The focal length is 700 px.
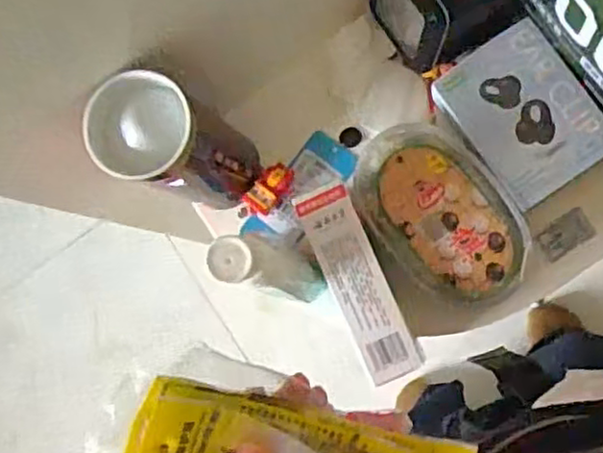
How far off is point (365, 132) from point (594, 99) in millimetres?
181

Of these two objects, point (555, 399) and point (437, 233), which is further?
point (437, 233)

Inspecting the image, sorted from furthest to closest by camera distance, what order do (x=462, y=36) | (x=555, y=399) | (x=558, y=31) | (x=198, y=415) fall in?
1. (x=462, y=36)
2. (x=558, y=31)
3. (x=555, y=399)
4. (x=198, y=415)

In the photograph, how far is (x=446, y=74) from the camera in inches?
20.90

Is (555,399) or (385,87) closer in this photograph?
(555,399)

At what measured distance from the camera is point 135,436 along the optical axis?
28.5 centimetres

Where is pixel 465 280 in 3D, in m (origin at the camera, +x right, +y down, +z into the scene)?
(0.121, 0.039, 0.500)

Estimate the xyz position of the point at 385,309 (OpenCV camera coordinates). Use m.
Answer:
(0.061, 0.059, 0.492)

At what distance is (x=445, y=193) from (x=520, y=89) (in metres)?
0.10

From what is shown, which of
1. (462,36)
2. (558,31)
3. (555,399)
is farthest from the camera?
(462,36)

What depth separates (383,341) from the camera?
489 millimetres

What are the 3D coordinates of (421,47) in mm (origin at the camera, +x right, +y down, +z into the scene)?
(91, -135, 520)

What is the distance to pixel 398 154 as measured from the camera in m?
0.53

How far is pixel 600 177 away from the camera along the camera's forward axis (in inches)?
20.20

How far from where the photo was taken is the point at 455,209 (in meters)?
0.51

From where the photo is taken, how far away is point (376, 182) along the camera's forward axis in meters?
0.53

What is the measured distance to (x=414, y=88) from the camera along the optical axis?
560 mm

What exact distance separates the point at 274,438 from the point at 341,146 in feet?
1.03

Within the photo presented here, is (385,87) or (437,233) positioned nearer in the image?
(437,233)

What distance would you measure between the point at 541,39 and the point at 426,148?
0.395ft

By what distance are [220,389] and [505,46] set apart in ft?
1.18

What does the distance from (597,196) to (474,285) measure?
0.12 meters

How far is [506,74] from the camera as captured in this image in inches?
20.30
